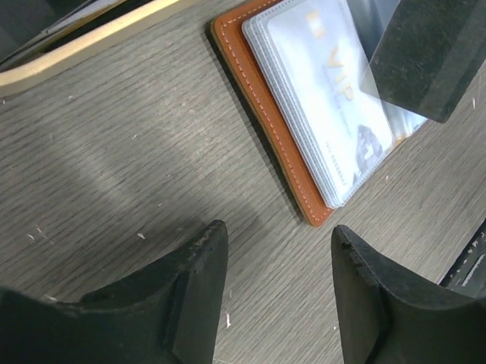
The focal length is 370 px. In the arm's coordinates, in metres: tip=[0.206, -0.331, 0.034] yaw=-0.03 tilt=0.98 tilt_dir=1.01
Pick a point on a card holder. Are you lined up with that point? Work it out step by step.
Card holder: pixel (227, 34)
Where the gripper would land if it went straight down: (250, 223)
Gap right in the picture ≈ -0.015 m
Gap up in the picture ≈ 0.079 m
Picture right, in the arm's axes = (cos(yaw), sin(yaw)) = (cos(-0.03), sin(-0.03)) = (1.000, -0.030)
Picture up, in the arm's axes = (-sin(yaw), cos(yaw)) = (0.030, 1.000)
Move = gap right × picture right + gap up × picture up = -0.015 × (1.000, -0.030) + 0.079 × (0.030, 1.000) = (-0.013, 0.079) m
Goal = tip + move = (0.206, -0.331) + (-0.013, 0.079) = (0.193, -0.252) m
Distance to move = √((-0.013)² + 0.079²) = 0.080 m
Lined up (within 0.02 m)? 0.080 ≥ 0.02, so no
